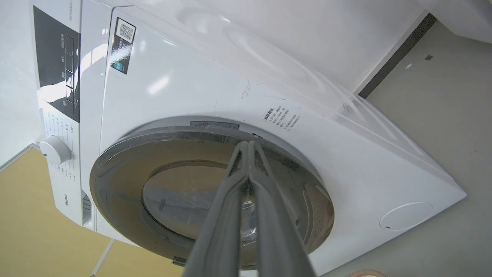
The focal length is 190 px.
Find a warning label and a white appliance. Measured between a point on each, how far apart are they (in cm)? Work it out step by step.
Warning label: at (279, 115), depth ≈ 27.1 cm
White appliance: at (151, 64), depth ≈ 24.0 cm
Difference in the image plane ≈ 18.0 cm
Depth difference = 27.1 − 24.0 = 3.1 cm
Distance = √(difference in the image plane² + depth difference²) = √(18.0² + 3.1²) = 18.3 cm
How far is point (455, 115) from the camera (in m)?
0.46
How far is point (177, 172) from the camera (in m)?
0.36
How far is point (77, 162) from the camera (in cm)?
37.6
